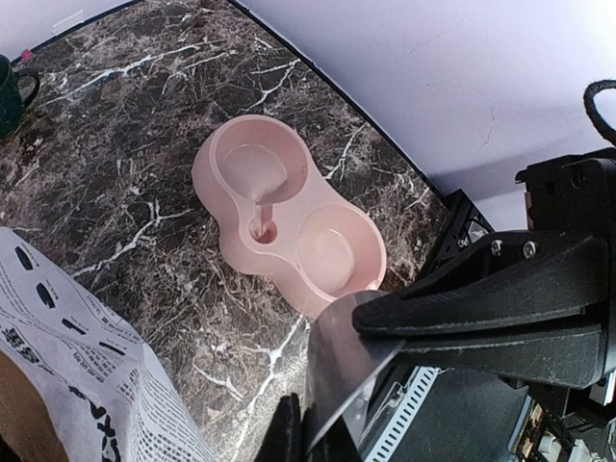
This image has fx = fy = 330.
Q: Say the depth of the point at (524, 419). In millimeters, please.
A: 512
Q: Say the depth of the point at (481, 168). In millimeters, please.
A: 571
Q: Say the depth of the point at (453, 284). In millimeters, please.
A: 110
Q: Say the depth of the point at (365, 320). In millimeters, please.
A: 93
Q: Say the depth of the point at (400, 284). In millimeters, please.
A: 493
